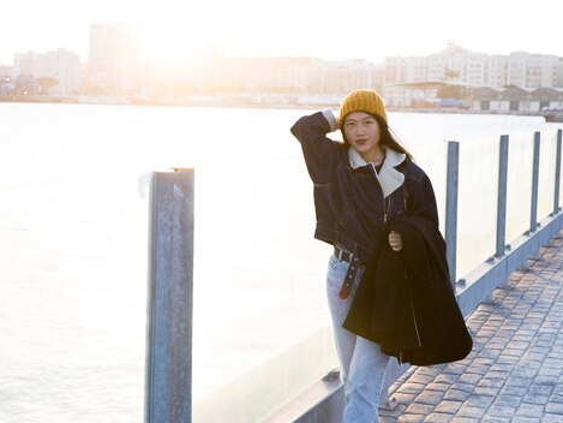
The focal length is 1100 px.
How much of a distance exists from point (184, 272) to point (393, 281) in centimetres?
79

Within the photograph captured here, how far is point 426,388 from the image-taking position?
569 centimetres

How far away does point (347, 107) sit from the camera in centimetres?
373

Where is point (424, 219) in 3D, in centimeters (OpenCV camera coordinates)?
(48, 3, 370)

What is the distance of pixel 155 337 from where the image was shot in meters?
3.08

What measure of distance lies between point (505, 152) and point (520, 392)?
2893 millimetres

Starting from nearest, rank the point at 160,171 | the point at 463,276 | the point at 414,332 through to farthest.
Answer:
the point at 160,171, the point at 414,332, the point at 463,276

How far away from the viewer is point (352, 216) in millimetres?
3708

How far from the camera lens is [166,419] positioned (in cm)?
312

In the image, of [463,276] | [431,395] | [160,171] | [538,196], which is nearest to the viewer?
[160,171]

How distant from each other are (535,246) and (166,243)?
742 centimetres

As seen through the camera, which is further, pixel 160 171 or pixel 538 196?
pixel 538 196

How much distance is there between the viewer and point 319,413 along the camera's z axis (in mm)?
4316

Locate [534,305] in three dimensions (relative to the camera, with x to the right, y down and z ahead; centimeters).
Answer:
(188, 70, 819)

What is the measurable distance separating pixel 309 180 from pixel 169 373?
5.47 ft

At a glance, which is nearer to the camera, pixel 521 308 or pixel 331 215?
pixel 331 215

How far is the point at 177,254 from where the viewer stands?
3.10 meters

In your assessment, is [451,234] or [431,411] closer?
[431,411]

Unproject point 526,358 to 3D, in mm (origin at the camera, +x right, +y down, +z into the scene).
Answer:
(1434, 861, 6468)

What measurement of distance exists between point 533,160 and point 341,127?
648 cm

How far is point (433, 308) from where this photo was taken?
3.63m

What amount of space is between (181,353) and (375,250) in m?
0.82

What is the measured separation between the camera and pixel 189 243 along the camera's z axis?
3148 millimetres
